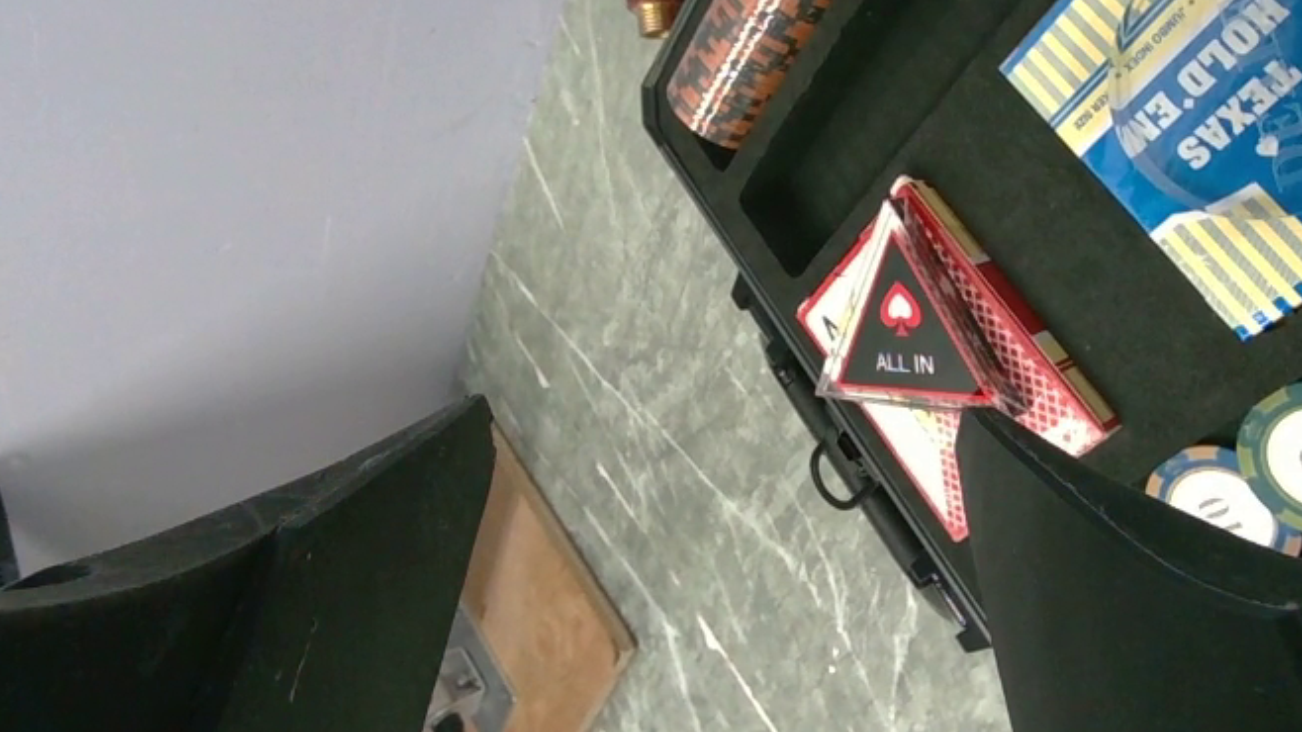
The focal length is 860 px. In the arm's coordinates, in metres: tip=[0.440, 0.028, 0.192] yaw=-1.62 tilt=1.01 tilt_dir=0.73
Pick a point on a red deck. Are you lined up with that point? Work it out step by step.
Red deck: at (1008, 347)
Spot straight below the gripper: (1075, 313)
Gap right in the image ≈ -0.014 m
Gap up in the image ≈ -0.011 m
Image right, in the arm's axes = (cos(yaw), sin(yaw)) = (cos(-1.62), sin(-1.62)) = (-0.049, -0.999)
Image up, in the arm's axes = (-sin(yaw), cos(yaw)) = (0.999, -0.049)
Move = gap right × image right + gap up × image up = -0.014 × (-0.049, -0.999) + (-0.011) × (0.999, -0.049) = (-0.010, 0.015) m
Goal = tip + move = (0.440, 0.028) + (-0.010, 0.015) = (0.430, 0.043) m
Length of the move = √((-0.010)² + 0.015²) = 0.018 m
Lined up (within 0.02 m)? 0.018 < 0.02, so yes
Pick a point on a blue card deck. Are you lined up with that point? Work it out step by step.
Blue card deck: at (1265, 139)
Spot straight below the gripper: (1075, 313)
Gap right in the image ≈ 0.044 m
Gap up in the image ≈ 0.047 m
Image right, in the arm's axes = (cos(yaw), sin(yaw)) = (cos(-1.62), sin(-1.62)) = (-0.049, -0.999)
Image up, in the arm's axes = (-sin(yaw), cos(yaw)) = (0.999, -0.049)
Move = gap right × image right + gap up × image up = 0.044 × (-0.049, -0.999) + 0.047 × (0.999, -0.049) = (0.045, -0.046) m
Goal = tip + move = (0.440, 0.028) + (0.045, -0.046) = (0.485, -0.018) m
Length of the move = √(0.045² + (-0.046)²) = 0.064 m
Lined up (within 0.02 m)? 0.064 ≥ 0.02, so no
